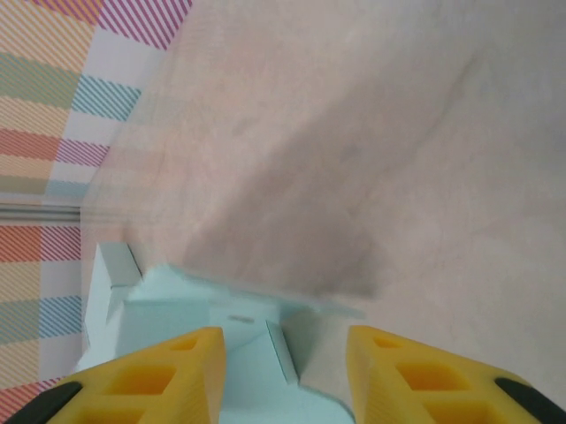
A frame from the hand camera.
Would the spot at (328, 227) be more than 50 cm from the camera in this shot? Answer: No.
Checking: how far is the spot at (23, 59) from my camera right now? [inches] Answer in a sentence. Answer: The spot at (23, 59) lies at roughly 16.6 in from the camera.
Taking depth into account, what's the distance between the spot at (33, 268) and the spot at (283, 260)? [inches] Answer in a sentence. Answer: The actual distance between the spot at (33, 268) and the spot at (283, 260) is close to 31.6 in.
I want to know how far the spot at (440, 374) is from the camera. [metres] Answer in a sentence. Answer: The camera sees the spot at (440, 374) at a depth of 0.070 m.
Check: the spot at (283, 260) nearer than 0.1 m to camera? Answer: No.
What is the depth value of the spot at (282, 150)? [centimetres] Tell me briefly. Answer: The depth of the spot at (282, 150) is 24.6 cm.
